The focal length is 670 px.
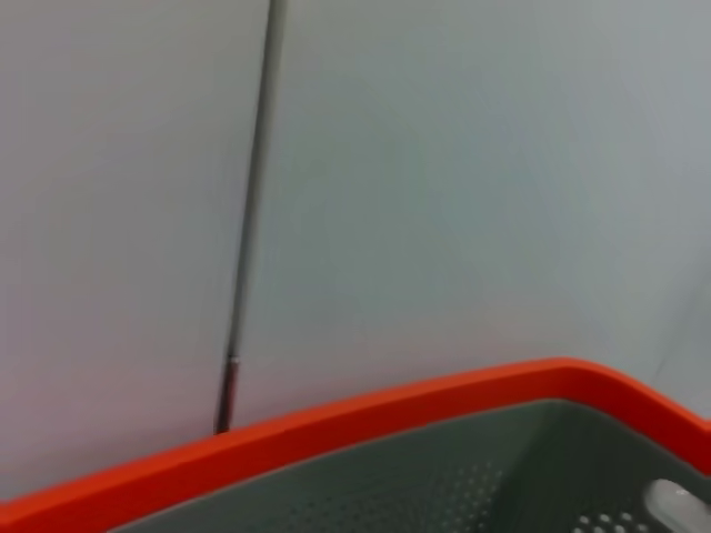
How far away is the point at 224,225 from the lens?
0.267 metres

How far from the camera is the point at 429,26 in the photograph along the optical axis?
26.9cm

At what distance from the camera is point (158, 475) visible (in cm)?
26.9

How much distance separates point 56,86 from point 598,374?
31.4 centimetres

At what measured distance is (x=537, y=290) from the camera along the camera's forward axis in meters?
0.394

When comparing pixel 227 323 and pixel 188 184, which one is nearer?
pixel 188 184

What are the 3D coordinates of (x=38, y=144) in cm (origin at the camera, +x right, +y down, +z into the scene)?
(-9.8, -4.0, 21.7)

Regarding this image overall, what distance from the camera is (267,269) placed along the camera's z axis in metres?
0.287

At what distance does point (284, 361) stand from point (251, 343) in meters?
0.022

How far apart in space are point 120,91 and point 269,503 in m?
0.193

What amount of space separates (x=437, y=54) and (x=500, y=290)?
5.80 inches

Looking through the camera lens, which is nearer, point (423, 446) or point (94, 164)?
point (94, 164)

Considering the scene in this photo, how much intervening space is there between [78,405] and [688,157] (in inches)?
14.55

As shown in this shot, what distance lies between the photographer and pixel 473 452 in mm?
380

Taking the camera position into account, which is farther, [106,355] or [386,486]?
[386,486]

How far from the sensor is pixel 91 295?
0.251 m

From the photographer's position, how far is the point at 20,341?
0.803 feet

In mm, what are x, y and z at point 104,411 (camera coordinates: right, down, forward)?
(-99, 57, 278)

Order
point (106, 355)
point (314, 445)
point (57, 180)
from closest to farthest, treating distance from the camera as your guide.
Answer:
point (57, 180), point (106, 355), point (314, 445)

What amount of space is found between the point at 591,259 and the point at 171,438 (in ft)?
0.861

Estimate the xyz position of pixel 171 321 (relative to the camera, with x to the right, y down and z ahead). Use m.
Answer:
(-0.071, 0.020, 0.275)

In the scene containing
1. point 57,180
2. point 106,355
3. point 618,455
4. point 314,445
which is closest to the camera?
point 57,180

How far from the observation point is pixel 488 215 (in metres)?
0.341
